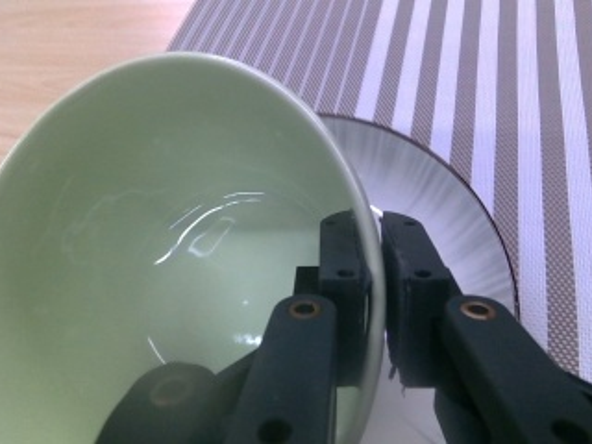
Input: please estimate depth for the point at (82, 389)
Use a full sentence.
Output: The camera is separated from the point at (82, 389) by 14.9 centimeters.
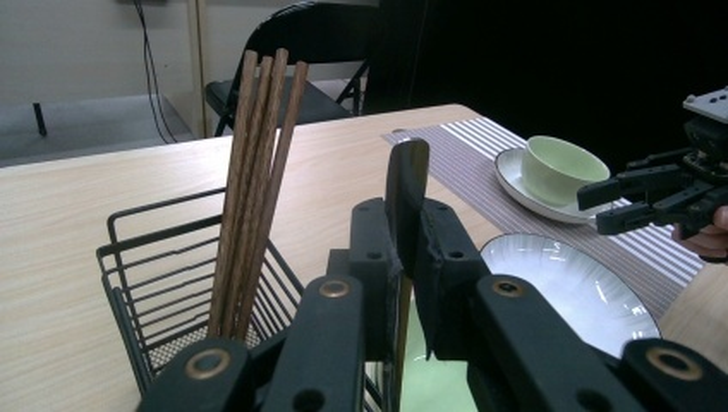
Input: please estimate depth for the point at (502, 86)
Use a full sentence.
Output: The camera is separated from the point at (502, 86) by 144.6 centimeters.
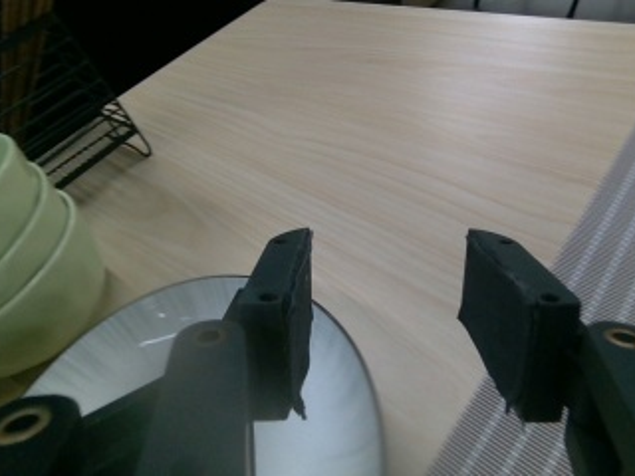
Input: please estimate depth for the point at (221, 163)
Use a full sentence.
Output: The camera is separated from the point at (221, 163) by 36.9 centimeters.
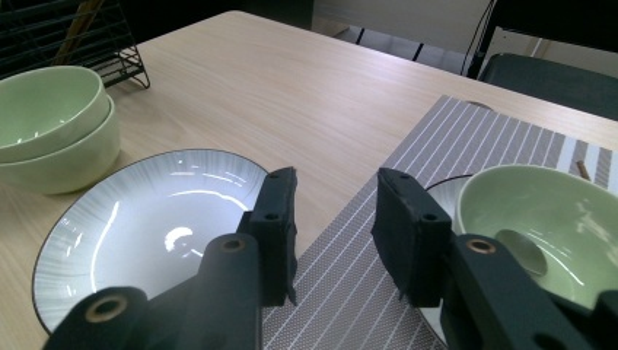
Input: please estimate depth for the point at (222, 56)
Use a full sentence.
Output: The camera is separated from the point at (222, 56) by 53.1 centimeters.
